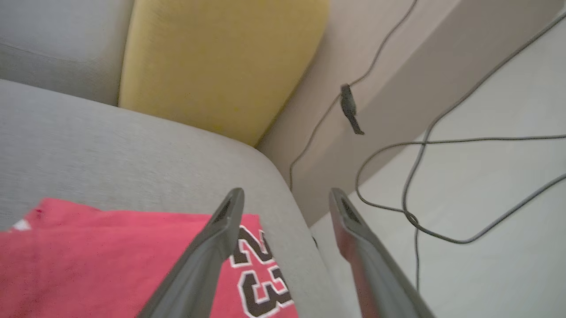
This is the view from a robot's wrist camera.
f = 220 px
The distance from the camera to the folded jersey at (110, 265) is 139mm.
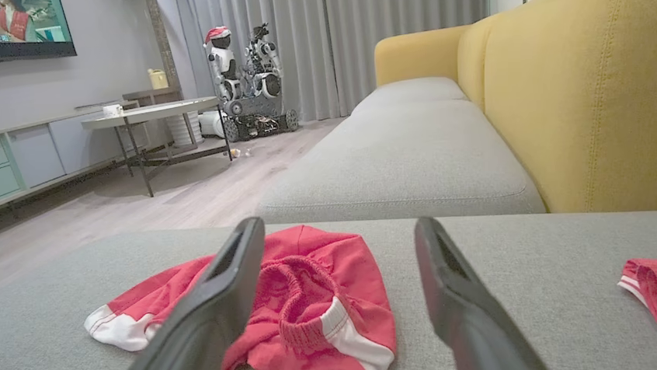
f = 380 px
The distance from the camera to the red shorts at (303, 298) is 291mm.
